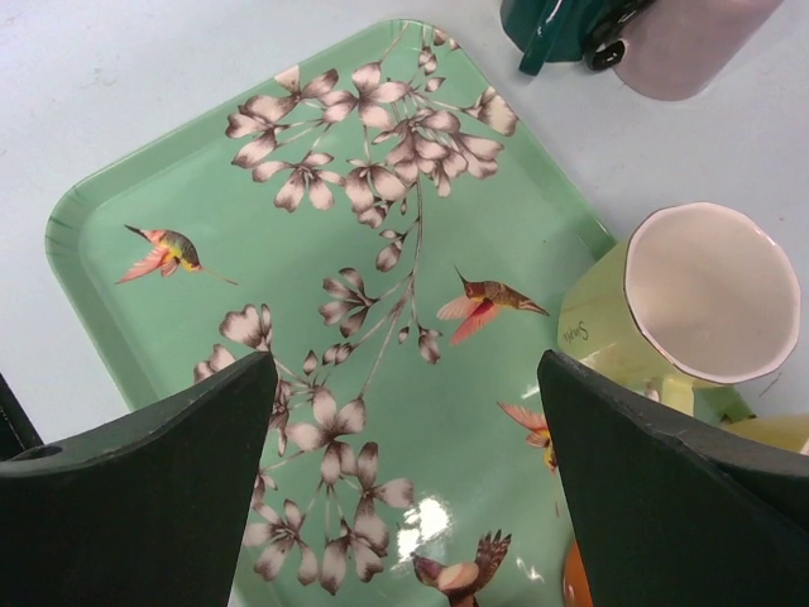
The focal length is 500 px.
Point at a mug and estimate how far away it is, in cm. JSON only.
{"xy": [689, 306], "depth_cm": 28.2}
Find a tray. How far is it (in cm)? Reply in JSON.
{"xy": [372, 177], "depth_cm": 33.8}
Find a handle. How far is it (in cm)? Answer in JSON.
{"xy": [535, 53], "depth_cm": 33.1}
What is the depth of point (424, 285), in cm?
32.3
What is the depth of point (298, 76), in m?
0.344
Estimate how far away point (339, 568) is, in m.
0.280
